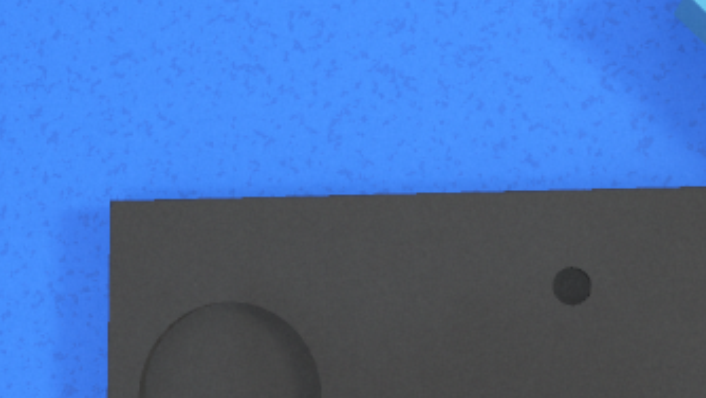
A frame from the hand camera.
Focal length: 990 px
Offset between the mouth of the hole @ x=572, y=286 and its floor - 4 mm
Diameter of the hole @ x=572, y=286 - 7 mm
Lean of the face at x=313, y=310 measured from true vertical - 90°
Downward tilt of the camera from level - 80°
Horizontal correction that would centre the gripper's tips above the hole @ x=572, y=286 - 56 mm
